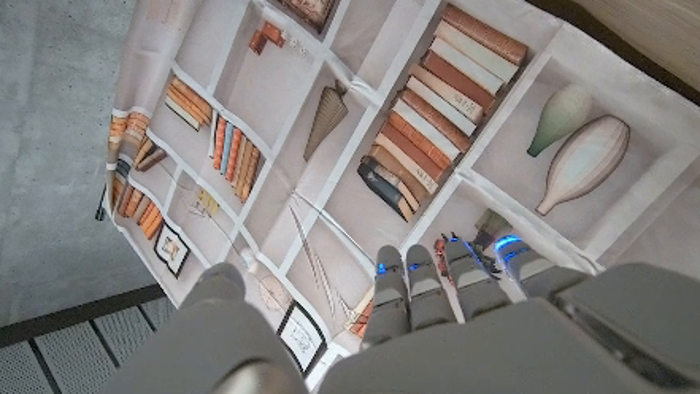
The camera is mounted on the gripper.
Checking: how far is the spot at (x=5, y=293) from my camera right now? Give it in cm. 112.7 centimeters
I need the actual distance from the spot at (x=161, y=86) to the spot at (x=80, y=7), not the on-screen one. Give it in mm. 254 millimeters
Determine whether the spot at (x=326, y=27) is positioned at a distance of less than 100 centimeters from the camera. Yes
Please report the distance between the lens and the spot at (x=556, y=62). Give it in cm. 43.6 centimeters
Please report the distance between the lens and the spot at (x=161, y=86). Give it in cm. 85.1 centimeters
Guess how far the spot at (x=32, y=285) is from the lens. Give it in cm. 118.7 centimeters
